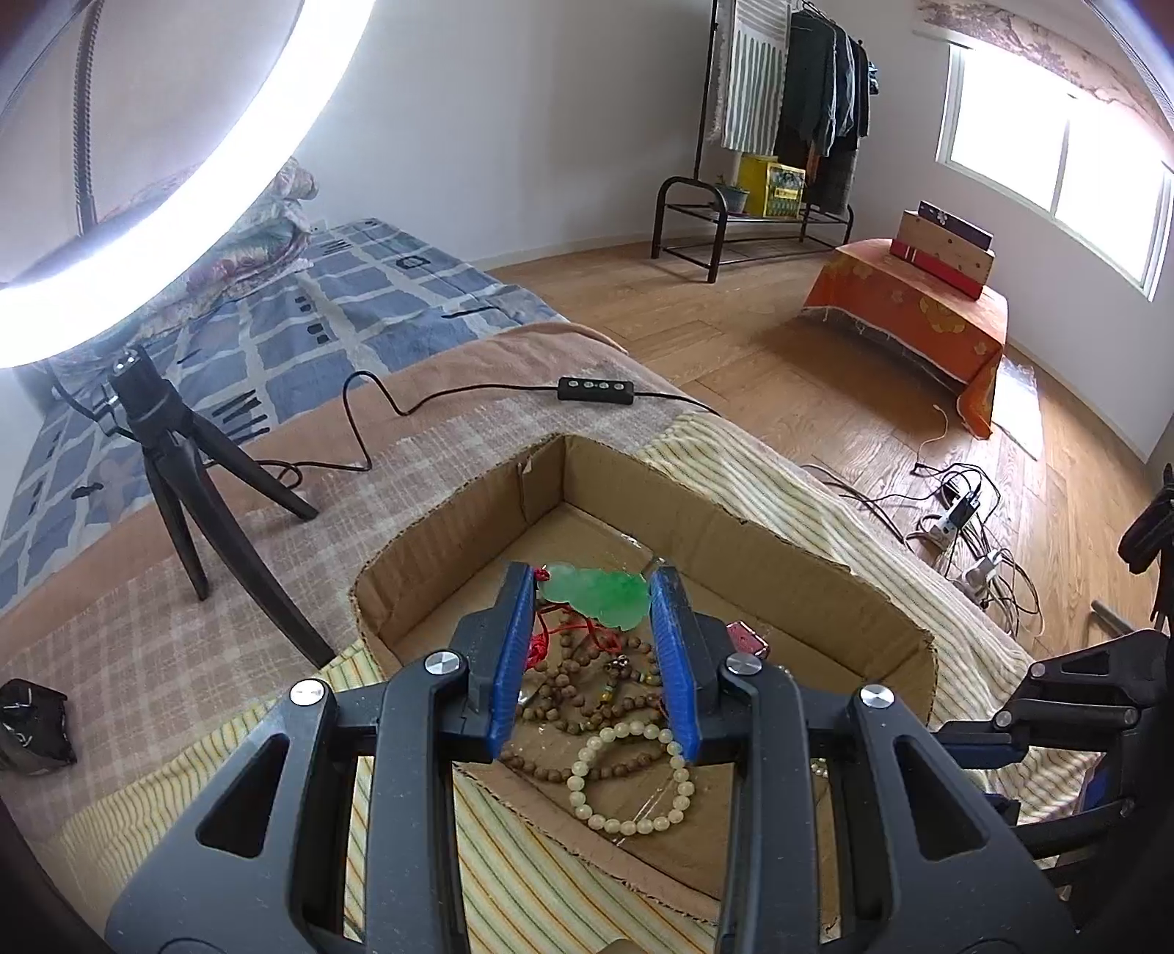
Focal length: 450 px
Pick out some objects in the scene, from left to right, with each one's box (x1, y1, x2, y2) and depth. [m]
- blue patterned quilt: [0, 219, 563, 611]; 0.641 m
- open cardboard box: [351, 436, 936, 922]; 0.301 m
- brown wooden bead necklace: [499, 625, 667, 783]; 0.205 m
- black inline remote control: [557, 376, 635, 405]; 0.407 m
- white bead bracelet: [566, 719, 695, 837]; 0.184 m
- yellow box: [737, 155, 806, 219]; 1.631 m
- orange tablecloth: [804, 239, 1007, 439]; 0.988 m

